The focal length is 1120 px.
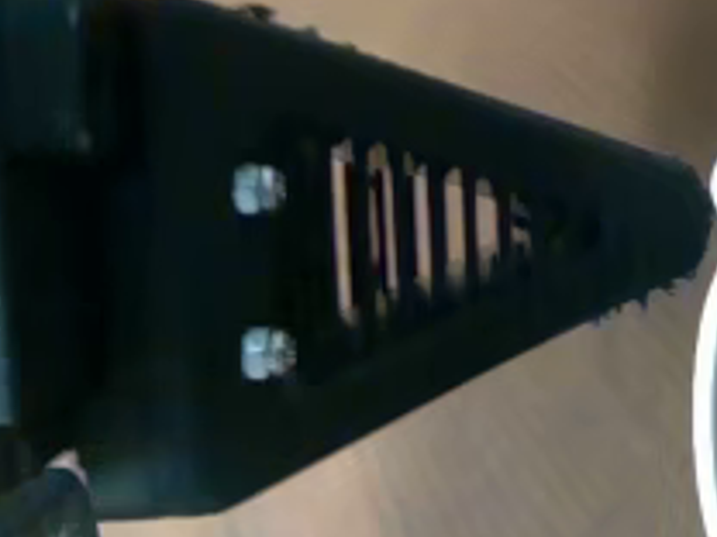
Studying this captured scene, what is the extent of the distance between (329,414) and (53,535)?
0.07 metres

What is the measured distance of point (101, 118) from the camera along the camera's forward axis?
0.429 feet

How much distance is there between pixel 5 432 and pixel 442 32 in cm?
25.7

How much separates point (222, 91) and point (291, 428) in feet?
0.14

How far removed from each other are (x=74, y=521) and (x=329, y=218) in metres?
0.07

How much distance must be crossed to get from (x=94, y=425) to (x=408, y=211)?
0.155ft

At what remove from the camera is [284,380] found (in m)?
0.15

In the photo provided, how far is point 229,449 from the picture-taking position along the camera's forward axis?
0.14 metres

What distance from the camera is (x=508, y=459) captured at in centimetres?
27.9

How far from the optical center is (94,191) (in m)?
0.14

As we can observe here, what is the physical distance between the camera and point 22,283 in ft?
0.41

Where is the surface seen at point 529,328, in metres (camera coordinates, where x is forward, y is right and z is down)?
(0.156, 0.024, 0.008)

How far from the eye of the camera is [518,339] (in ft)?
0.51

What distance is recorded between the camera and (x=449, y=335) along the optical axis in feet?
0.50

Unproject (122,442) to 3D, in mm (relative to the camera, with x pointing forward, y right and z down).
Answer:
(143, -28, 21)

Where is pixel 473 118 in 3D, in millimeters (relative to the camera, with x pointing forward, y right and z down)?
(150, 16, -20)

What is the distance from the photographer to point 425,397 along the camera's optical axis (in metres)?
0.15

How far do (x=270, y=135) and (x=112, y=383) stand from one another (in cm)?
3.6
